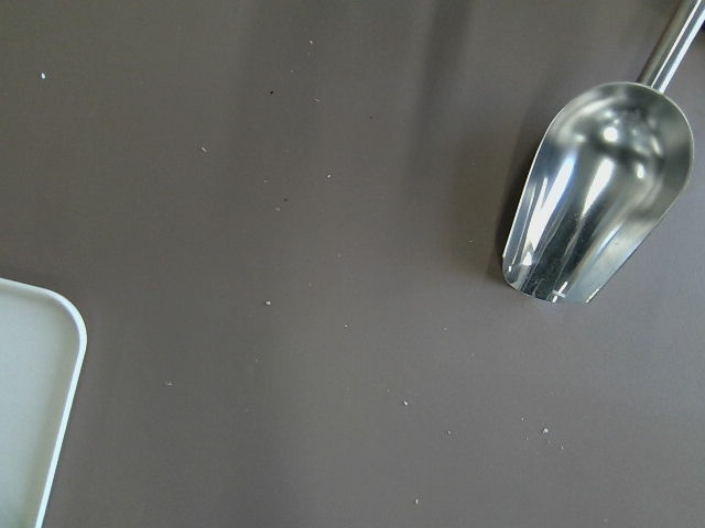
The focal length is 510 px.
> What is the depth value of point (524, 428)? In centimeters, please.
36.3 cm.
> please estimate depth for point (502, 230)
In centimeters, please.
36.0 cm.
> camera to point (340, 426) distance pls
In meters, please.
0.354 m.
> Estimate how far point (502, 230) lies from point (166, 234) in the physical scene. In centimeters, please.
23.2 cm.
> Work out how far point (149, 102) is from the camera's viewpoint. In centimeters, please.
34.1 cm.
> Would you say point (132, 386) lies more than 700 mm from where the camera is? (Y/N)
N.
